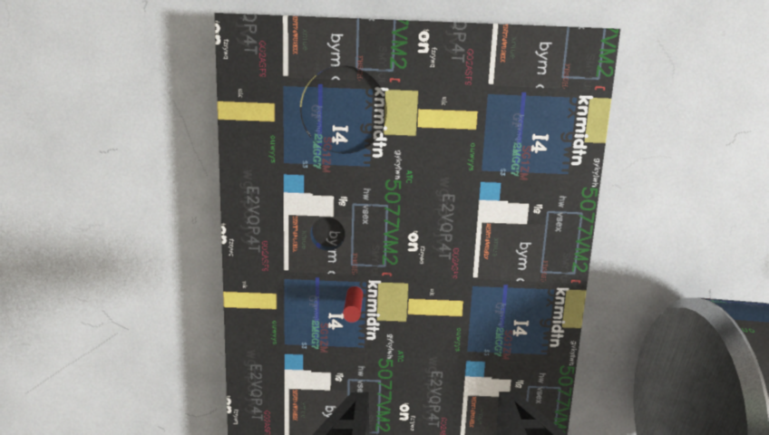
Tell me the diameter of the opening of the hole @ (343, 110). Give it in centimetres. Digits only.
3.2

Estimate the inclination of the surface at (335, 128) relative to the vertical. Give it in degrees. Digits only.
90

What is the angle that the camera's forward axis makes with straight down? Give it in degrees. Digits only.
14

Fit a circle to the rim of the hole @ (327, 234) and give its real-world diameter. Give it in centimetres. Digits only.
1.3

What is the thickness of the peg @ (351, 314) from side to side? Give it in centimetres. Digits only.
0.6

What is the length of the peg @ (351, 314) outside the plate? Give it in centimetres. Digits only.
2.0

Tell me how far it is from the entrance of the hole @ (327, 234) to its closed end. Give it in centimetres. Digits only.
0.5

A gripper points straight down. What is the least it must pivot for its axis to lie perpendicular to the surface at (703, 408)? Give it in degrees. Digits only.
90

